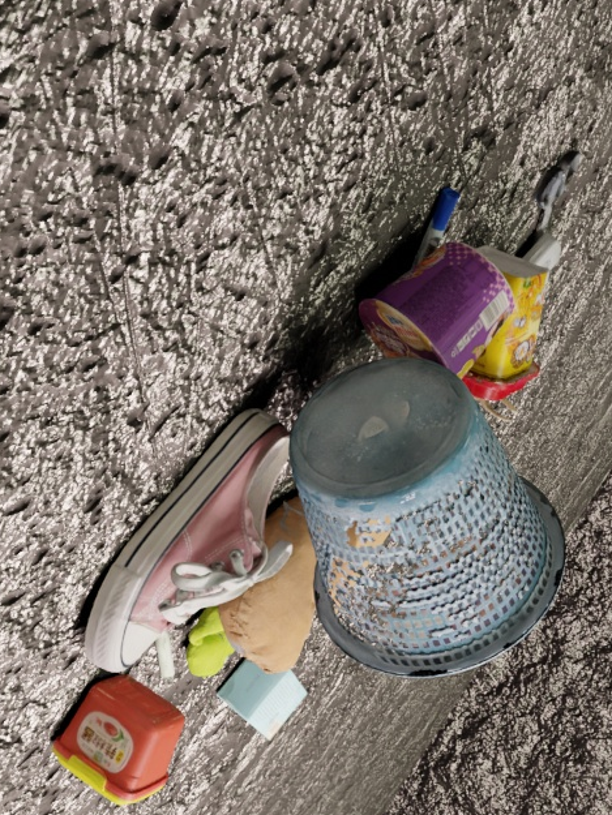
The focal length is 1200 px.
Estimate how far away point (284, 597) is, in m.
1.13
